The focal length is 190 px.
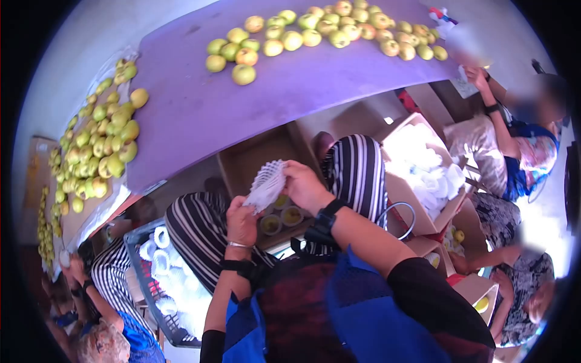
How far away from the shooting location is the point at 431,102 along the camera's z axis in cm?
65.5

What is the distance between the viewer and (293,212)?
0.729 meters

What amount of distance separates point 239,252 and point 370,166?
31.0 centimetres

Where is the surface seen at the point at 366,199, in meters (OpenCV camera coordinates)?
(0.140, 0.023, 0.351)

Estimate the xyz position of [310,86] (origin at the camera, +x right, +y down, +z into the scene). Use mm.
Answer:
(35, -241, 397)

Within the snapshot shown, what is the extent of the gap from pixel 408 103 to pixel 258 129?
0.895 meters

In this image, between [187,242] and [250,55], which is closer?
[187,242]

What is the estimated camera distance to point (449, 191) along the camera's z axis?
56.5cm

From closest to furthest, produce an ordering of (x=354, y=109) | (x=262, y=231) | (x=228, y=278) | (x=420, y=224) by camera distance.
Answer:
(x=228, y=278), (x=420, y=224), (x=262, y=231), (x=354, y=109)

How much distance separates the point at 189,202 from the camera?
0.371m

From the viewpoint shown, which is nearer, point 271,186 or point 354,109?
point 271,186

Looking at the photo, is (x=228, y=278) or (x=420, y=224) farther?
(x=420, y=224)

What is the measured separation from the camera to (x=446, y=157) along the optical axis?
0.576 metres

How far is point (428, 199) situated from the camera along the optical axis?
0.603 m

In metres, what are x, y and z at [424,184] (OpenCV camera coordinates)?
(0.503, -0.012, 0.604)

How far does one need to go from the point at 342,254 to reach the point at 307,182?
15.1cm

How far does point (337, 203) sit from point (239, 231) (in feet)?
0.641

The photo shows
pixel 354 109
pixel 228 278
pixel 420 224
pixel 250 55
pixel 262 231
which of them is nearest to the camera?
pixel 228 278

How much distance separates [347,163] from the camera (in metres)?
0.368

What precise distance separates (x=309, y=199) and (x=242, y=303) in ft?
0.737

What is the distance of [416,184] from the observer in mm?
635

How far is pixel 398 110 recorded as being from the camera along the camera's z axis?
87.9cm

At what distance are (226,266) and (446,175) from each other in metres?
0.817
